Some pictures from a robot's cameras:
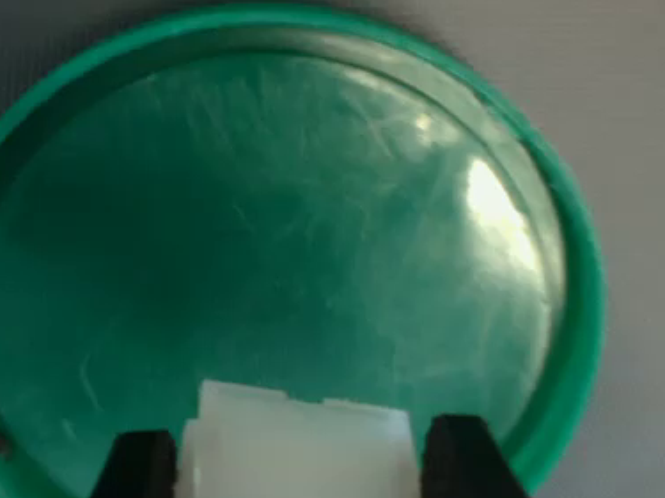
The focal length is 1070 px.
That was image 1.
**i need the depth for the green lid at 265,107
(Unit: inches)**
5.3 inches

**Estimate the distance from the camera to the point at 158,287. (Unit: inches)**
5.6 inches

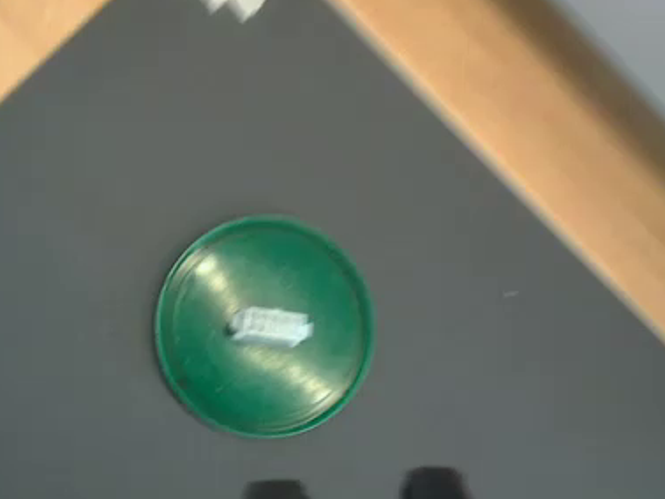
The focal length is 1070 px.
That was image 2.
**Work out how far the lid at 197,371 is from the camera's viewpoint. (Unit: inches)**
15.8 inches

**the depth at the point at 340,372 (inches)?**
16.4 inches

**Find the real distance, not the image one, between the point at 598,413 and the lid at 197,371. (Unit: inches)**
6.5 inches

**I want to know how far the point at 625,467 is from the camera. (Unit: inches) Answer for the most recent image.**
17.4 inches

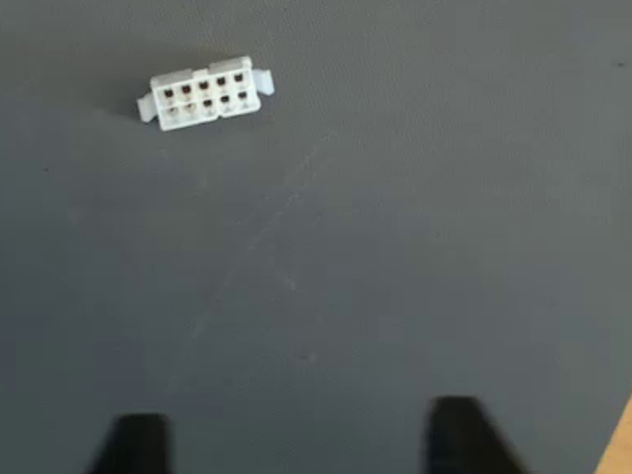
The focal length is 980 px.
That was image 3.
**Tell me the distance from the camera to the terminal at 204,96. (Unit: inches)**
8.8 inches

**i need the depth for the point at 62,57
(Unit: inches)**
9.3 inches

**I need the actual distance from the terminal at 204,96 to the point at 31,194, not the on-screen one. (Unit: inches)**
2.1 inches

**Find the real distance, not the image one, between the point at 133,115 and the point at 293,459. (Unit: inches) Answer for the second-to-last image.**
5.7 inches

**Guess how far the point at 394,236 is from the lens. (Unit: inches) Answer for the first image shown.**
5.7 inches

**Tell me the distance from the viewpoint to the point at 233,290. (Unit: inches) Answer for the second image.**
16.1 inches

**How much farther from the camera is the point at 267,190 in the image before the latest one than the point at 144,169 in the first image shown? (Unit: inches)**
11.1 inches

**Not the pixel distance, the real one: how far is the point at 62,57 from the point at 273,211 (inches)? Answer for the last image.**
2.6 inches

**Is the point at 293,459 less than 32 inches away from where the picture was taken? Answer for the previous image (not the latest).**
yes

